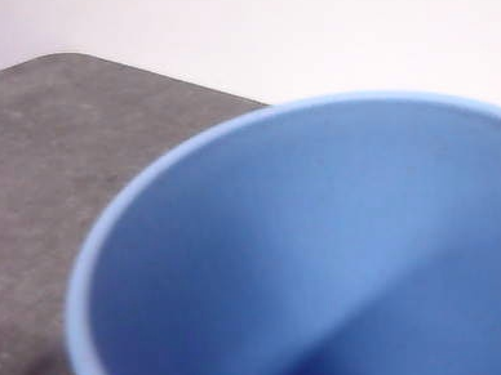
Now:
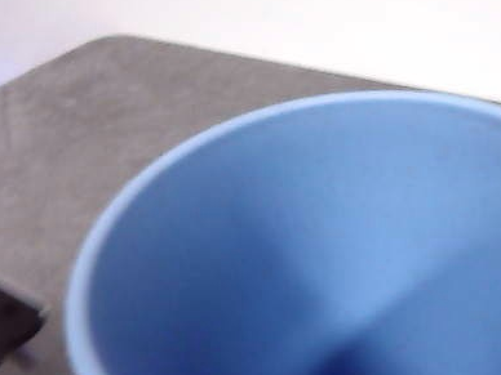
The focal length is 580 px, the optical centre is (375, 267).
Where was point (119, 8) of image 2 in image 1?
[76, 27]
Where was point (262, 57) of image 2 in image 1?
[218, 88]
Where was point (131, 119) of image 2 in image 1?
[78, 136]
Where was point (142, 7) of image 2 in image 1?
[100, 28]
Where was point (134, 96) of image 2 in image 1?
[84, 113]
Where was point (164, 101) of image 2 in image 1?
[115, 121]
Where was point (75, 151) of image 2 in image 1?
[17, 163]
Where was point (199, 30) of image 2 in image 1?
[156, 56]
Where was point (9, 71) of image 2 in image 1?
out of view
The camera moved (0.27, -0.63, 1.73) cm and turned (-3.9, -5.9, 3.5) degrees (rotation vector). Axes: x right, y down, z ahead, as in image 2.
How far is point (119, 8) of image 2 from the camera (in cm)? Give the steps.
In image 1: (76, 27)
Lens distortion: small
Corrected for the turn = (76, 27) rotated by (3.9, 5.9, -3.5) degrees = (126, 9)
Disparity in x = 126 - 119 = 7 px, too small to triangulate
Estimated depth ≈ 89.1 cm
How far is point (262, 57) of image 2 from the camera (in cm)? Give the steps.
In image 1: (218, 88)
Lens distortion: small
Corrected for the turn = (218, 88) rotated by (3.9, 5.9, -3.5) degrees = (266, 57)
Disparity in x = 266 - 262 = 4 px, too small to triangulate
Estimated depth ≈ 84.2 cm
